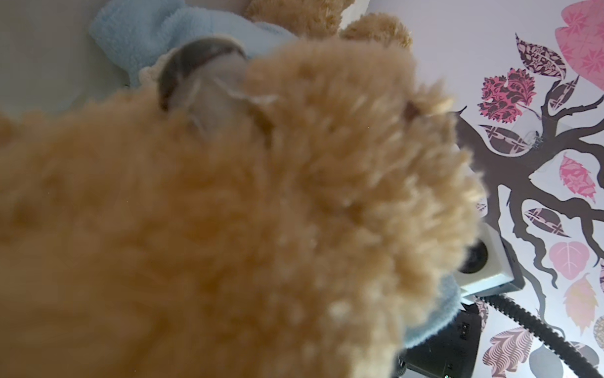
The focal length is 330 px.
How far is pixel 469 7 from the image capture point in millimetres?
623

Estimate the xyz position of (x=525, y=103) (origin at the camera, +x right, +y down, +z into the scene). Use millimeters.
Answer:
(375, -137, 634)

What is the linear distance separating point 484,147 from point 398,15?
27.7 cm

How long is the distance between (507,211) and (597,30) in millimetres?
294

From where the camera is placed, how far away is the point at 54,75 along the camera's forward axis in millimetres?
109

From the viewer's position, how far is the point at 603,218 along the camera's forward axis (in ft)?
2.114

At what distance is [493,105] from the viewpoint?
0.646m

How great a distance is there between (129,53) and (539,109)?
692 mm

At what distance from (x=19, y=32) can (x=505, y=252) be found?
257 mm

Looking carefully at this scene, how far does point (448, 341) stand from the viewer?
290mm

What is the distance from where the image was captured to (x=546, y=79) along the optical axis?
620 millimetres

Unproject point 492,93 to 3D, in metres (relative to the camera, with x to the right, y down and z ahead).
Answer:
(0.327, -0.157, 0.643)

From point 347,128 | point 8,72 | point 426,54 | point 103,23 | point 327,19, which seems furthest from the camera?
point 426,54

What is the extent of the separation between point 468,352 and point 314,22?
0.856ft

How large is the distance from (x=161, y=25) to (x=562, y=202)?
73.0 centimetres

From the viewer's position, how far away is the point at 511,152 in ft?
2.149

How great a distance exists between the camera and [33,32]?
97 millimetres

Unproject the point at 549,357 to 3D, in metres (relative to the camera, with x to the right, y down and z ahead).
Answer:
(0.469, 0.307, 0.724)

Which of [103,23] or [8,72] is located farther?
[103,23]

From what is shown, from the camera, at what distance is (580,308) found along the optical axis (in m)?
0.686

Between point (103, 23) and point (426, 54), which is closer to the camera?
point (103, 23)

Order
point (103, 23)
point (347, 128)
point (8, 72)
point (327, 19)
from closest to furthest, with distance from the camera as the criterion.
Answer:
point (347, 128) → point (8, 72) → point (103, 23) → point (327, 19)

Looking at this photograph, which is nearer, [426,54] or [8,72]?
[8,72]
